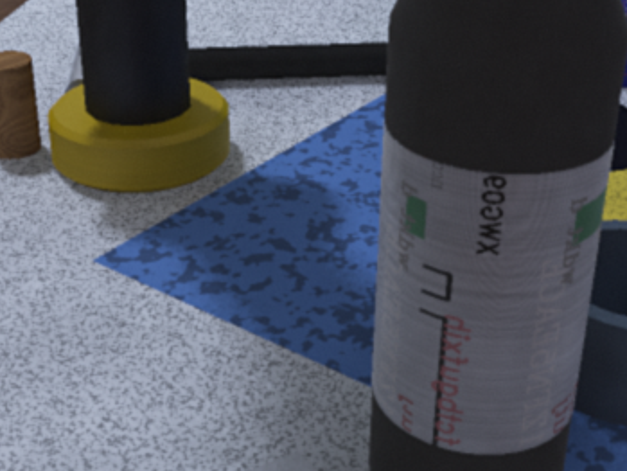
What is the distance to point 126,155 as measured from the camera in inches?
24.38

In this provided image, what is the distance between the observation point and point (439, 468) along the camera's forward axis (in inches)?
15.48

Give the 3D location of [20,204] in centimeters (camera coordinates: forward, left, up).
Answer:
(62.3, 17.1, 1.8)

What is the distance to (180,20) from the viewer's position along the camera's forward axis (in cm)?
62.5

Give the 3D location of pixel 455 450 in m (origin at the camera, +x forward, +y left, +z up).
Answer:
(0.387, -0.050, -0.076)

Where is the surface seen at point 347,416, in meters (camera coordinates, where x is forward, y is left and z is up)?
(0.464, -0.014, -0.077)

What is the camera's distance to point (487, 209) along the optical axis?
1.106 feet

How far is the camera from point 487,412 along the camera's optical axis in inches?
14.81

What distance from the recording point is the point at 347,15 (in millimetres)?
926

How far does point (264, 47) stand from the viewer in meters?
0.78

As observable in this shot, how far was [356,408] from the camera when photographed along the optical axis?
46.8cm

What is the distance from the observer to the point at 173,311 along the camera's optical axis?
20.85 inches
